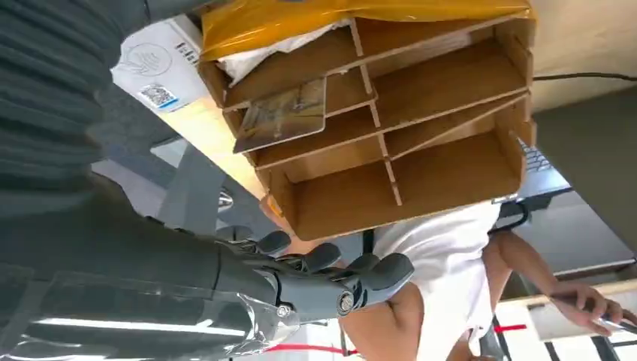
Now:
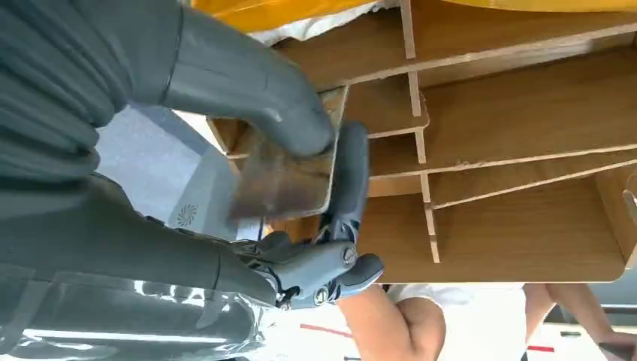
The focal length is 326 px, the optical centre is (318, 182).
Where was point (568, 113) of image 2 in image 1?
[463, 82]
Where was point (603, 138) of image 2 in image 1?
[483, 94]
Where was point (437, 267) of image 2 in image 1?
[400, 209]
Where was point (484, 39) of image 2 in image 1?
[402, 40]
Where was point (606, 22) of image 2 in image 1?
[464, 25]
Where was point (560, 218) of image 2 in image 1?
[477, 160]
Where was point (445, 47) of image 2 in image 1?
[380, 46]
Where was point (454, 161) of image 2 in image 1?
[398, 122]
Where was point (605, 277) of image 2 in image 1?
[508, 190]
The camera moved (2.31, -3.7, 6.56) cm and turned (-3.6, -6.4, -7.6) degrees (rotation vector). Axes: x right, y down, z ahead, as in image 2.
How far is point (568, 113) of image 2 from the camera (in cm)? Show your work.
Match in image 1: (463, 82)
Lens distortion: small
With the camera's turn undone = (463, 82) rotated by (3.6, 6.4, 7.6) degrees = (527, 77)
Shift in x = 527 - 568 = -41 px
Pixels from centre = 527 - 318 = 209 px
Depth = (focal length × move right - pixels from centre × move ahead) / shift = (326 × 2.31 - 209 × 6.56) / (-41) = (753.06 - 1371.04) / (-41) = -617.98 / (-41) = 15.1 cm
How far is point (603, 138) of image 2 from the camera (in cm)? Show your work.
Match in image 1: (483, 94)
Lens distortion: small
With the camera's turn undone = (483, 94) rotated by (3.6, 6.4, 7.6) degrees = (548, 92)
Shift in x = 548 - 603 = -55 px
Pixels from centre = 548 - 318 = 230 px
Depth = (focal length × move right - pixels from centre × move ahead) / shift = (326 × 2.31 - 230 × 6.56) / (-55) = (753.06 - 1508.8) / (-55) = -755.74 / (-55) = 13.7 cm
